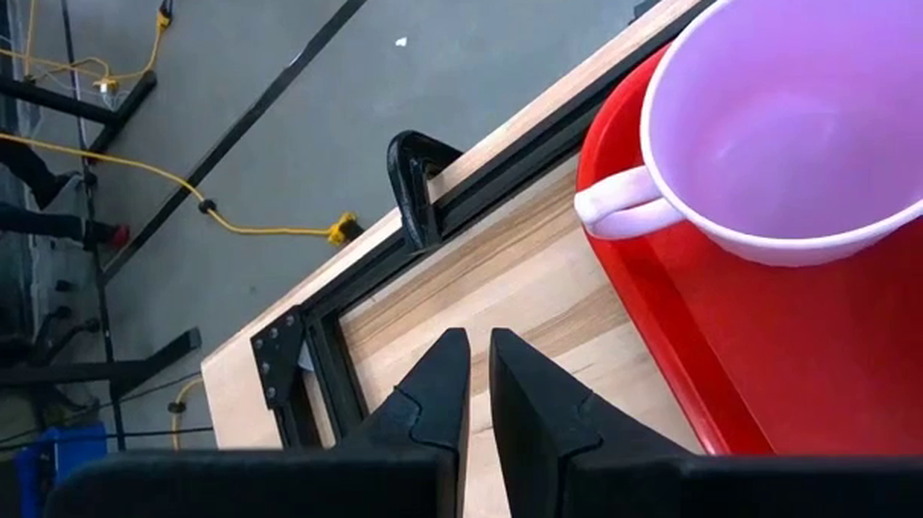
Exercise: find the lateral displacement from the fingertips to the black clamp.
left 26 millimeters

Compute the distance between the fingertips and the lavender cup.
189 millimeters

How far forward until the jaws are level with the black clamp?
210 millimeters

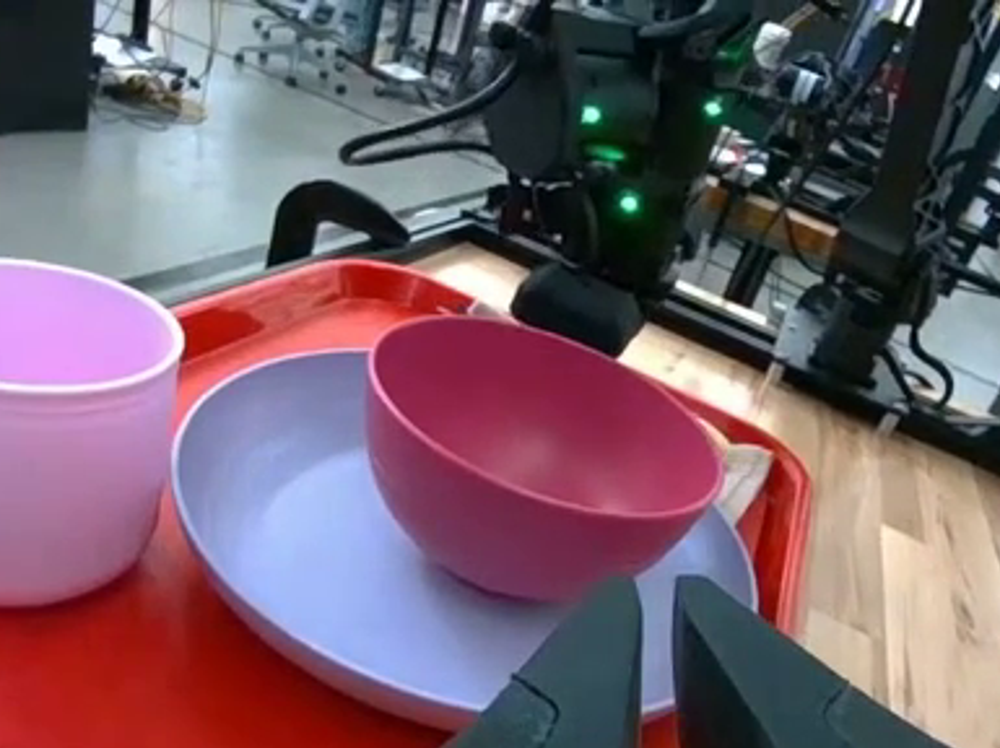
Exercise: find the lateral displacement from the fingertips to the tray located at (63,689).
left 174 millimeters

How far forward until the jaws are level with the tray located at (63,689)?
125 millimeters

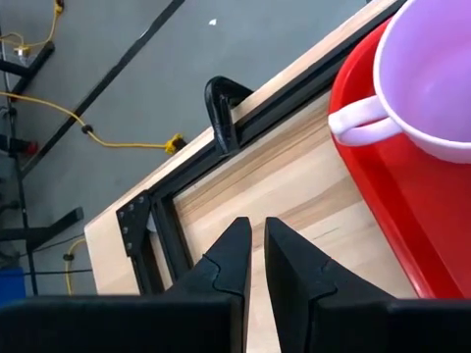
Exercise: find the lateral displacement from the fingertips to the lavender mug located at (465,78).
right 144 millimeters

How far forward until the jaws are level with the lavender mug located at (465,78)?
122 millimeters

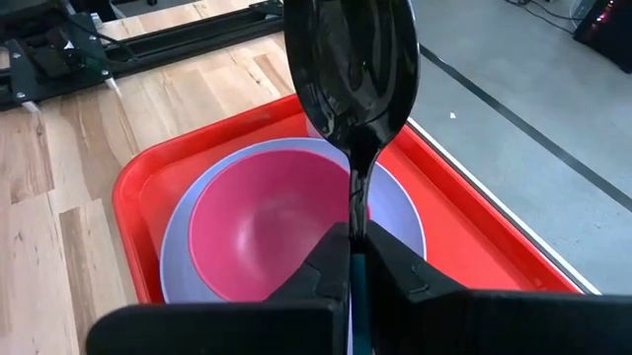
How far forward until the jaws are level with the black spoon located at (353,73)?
8 millimeters

